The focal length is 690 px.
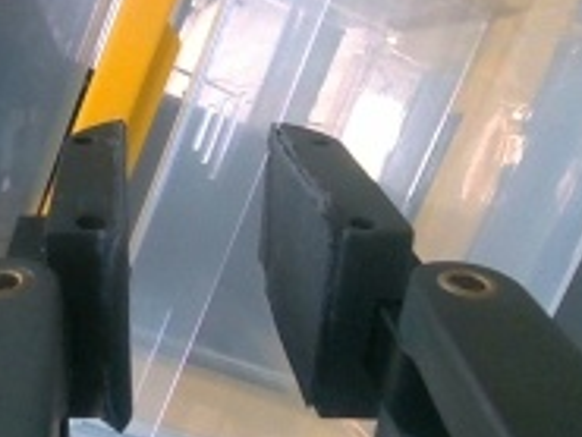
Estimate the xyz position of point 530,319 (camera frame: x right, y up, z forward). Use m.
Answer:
(0.025, -0.011, 0.078)

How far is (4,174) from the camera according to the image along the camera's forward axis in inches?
6.24

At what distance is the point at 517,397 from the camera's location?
6.6cm

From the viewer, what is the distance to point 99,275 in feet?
0.27

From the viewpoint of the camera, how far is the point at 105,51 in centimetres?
15.5

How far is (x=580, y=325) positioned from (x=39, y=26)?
0.559 ft

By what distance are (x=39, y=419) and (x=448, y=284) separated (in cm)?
4.9

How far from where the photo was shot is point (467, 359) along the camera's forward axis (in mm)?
71

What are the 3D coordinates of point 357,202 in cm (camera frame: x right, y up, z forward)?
(0.8, 0.2, 9.2)

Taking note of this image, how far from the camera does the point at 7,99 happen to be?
0.16m

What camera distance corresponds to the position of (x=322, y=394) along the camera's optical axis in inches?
3.69

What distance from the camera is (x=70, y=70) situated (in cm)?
15.9

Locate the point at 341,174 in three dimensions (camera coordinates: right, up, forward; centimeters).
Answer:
(0.6, 0.6, 9.9)

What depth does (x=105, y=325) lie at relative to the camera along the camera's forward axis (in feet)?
0.27
